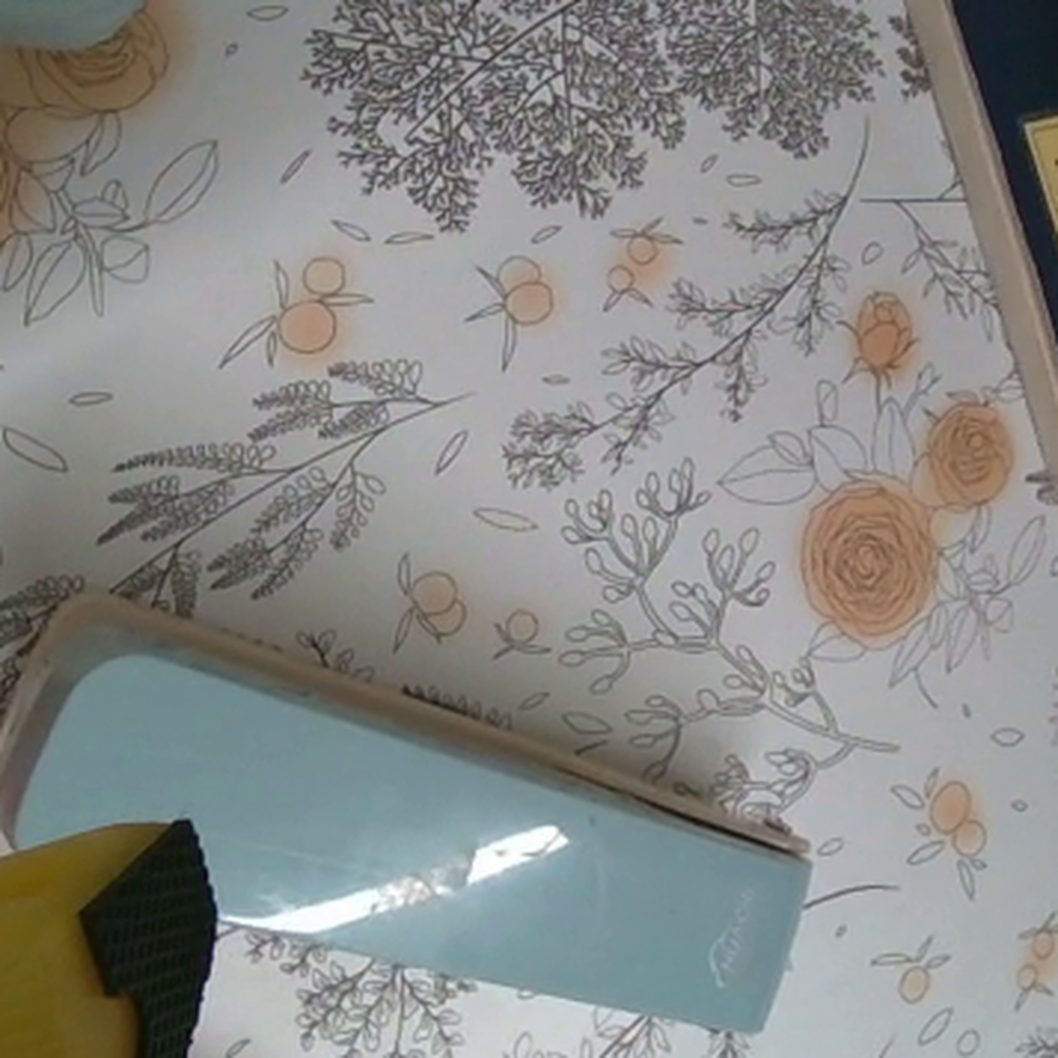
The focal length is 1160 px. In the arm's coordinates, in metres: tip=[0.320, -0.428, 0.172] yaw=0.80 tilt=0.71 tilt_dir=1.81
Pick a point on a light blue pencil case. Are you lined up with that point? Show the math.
Light blue pencil case: at (417, 818)
Where the gripper would land if lowered straight down: (406, 752)
Offset right in the image ≈ 0.003 m
Offset up in the image ≈ -0.010 m
Image right, in the arm's axes = (cos(yaw), sin(yaw)) = (cos(0.80), sin(0.80)) = (0.697, 0.717)
Image up, in the arm's axes = (-sin(yaw), cos(yaw)) = (-0.717, 0.697)
Move = offset right × image right + offset up × image up = 0.003 × (0.697, 0.717) + (-0.010) × (-0.717, 0.697) = (0.009, -0.005) m
New position = tip + move = (0.320, -0.428) + (0.009, -0.005) = (0.329, -0.433) m
Distance to move = √(0.009² + (-0.005)²) = 0.010 m
Lined up (within 0.02 m)? 0.010 < 0.02, so yes
